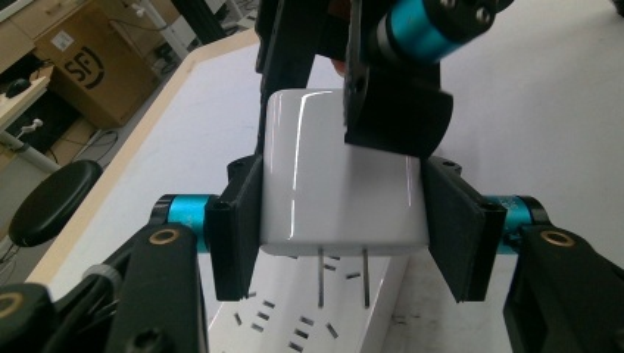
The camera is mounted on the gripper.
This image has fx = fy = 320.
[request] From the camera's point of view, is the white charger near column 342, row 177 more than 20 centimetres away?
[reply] no
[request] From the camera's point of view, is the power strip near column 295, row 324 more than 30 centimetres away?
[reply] no
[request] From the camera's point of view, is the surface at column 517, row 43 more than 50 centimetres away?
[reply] no
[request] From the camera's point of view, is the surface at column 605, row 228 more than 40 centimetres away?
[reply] no
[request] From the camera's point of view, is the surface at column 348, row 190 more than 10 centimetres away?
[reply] no
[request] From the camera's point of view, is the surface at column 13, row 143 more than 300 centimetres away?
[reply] no
